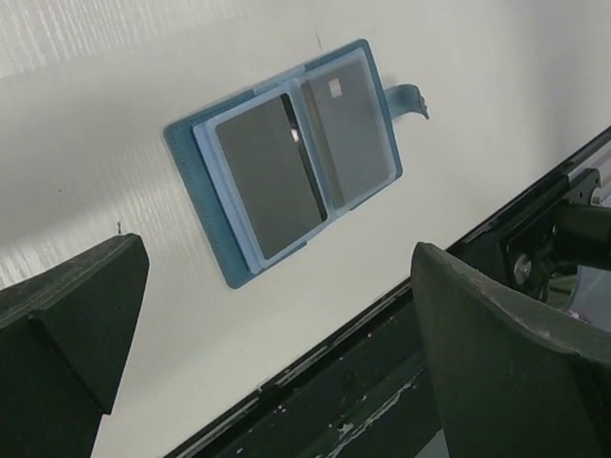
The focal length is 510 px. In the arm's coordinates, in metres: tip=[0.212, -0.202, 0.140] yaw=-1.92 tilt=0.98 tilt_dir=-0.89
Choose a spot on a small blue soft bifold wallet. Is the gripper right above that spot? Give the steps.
Small blue soft bifold wallet: pixel (279, 158)
Where the gripper would land: (129, 203)
Gap right in the picture ≈ 0.087 m
Gap up in the picture ≈ 0.022 m
Picture right, in the arm's axes = (cos(yaw), sin(yaw)) = (cos(-1.92), sin(-1.92)) = (-0.342, -0.940)
Picture up, in the arm's axes = (-sin(yaw), cos(yaw)) = (0.940, -0.342)
Move = gap right × picture right + gap up × picture up = 0.087 × (-0.342, -0.940) + 0.022 × (0.940, -0.342) = (-0.009, -0.089) m
Target = tip + move = (0.212, -0.202) + (-0.009, -0.089) = (0.203, -0.291) m
Distance to move = √((-0.009)² + (-0.089)²) = 0.089 m
Lined up (within 0.02 m)? 0.089 ≥ 0.02, so no
